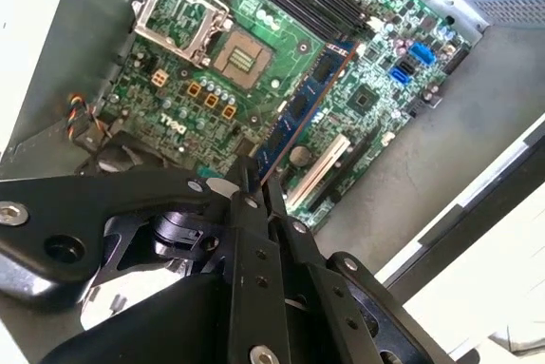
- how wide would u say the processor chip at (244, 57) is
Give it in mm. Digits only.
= 40
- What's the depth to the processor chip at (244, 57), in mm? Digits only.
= 325
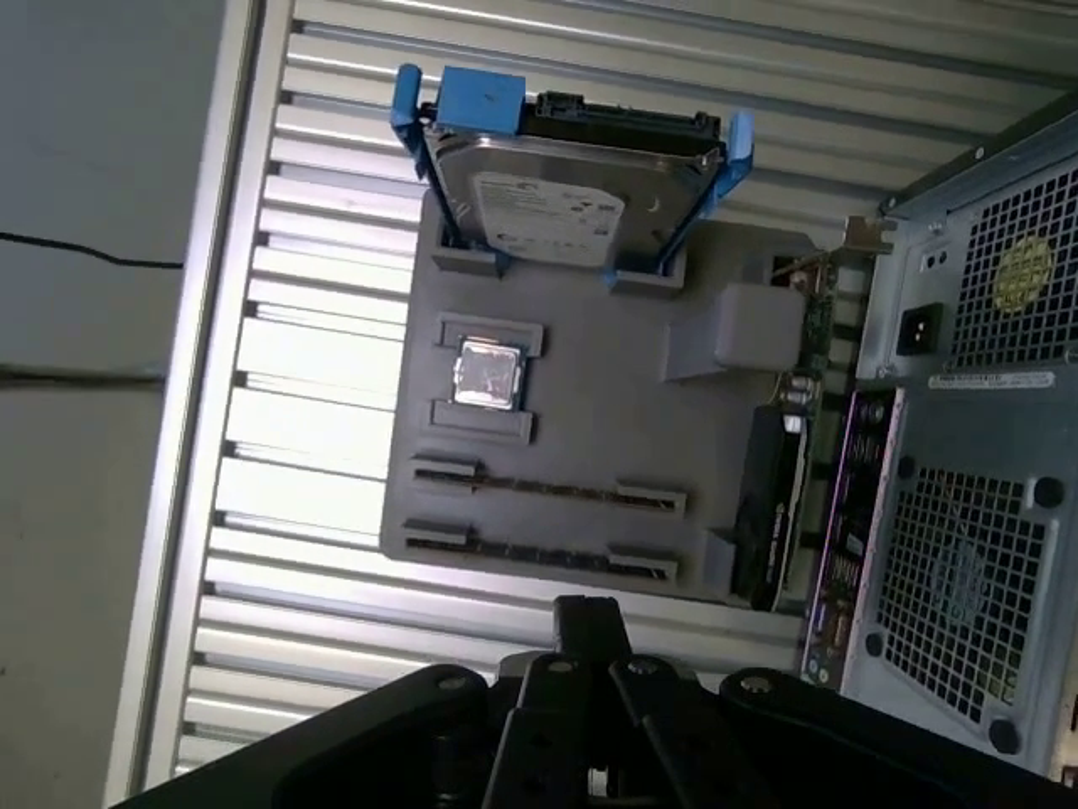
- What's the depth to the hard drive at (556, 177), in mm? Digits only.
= 237
